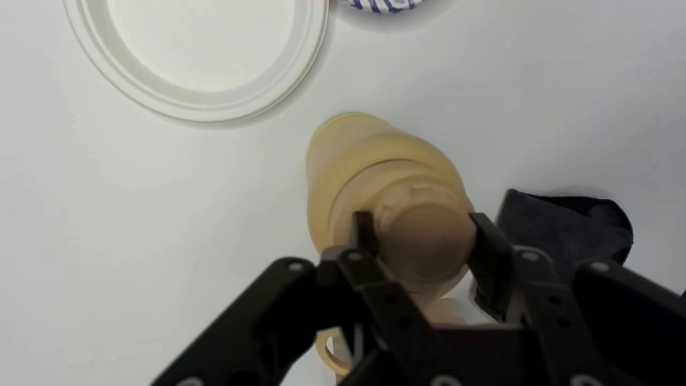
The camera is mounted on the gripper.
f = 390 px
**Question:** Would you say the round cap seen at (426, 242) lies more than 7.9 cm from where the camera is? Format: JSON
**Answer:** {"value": true}

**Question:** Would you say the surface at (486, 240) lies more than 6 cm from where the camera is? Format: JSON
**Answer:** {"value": true}

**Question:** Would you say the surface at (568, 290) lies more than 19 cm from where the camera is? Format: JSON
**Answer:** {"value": false}

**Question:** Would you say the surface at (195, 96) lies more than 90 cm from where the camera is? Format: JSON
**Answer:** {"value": false}

